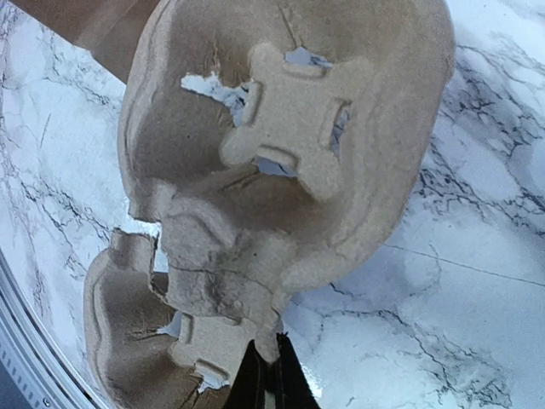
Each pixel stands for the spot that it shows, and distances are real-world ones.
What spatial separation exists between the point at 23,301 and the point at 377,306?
0.279m

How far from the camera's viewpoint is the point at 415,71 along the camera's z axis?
56mm

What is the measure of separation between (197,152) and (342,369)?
13.3cm

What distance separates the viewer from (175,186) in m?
0.103

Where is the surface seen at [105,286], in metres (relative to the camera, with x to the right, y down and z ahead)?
(-0.063, 0.033, 0.100)

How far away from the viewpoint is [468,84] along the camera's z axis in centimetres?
13.3

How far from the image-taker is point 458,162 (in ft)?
0.437

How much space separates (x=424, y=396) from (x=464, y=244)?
3.65 inches

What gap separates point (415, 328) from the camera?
13.3 cm

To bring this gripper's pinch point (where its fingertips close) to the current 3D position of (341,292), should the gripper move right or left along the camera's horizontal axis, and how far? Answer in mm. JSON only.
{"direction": "right", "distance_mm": 38}

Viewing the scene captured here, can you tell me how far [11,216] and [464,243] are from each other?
13.22 inches

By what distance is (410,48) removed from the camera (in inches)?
2.21

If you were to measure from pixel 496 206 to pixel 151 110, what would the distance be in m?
0.175

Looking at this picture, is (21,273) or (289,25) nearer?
(289,25)

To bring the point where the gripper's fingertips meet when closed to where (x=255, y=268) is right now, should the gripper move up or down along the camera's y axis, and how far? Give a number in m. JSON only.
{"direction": "up", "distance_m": 0.033}

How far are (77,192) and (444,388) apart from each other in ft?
0.879

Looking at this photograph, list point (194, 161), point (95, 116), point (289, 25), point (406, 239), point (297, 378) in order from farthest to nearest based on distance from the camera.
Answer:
point (95, 116) → point (406, 239) → point (194, 161) → point (289, 25) → point (297, 378)

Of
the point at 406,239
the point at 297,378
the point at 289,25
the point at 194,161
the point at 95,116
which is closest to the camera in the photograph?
the point at 297,378

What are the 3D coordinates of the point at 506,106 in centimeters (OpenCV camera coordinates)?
(14.3, -5.7, 12.7)

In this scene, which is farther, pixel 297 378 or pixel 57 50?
pixel 57 50

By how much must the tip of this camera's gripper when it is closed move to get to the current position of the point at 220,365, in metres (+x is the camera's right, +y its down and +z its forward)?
(-0.022, 0.023, 0.026)

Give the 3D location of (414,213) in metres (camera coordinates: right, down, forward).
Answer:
(0.076, 0.006, 0.137)

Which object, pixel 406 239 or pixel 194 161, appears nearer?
pixel 194 161

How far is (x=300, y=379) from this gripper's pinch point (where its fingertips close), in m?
0.028

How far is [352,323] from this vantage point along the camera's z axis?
14.0cm

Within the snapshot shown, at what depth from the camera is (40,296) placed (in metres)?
0.181

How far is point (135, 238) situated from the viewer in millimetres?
99
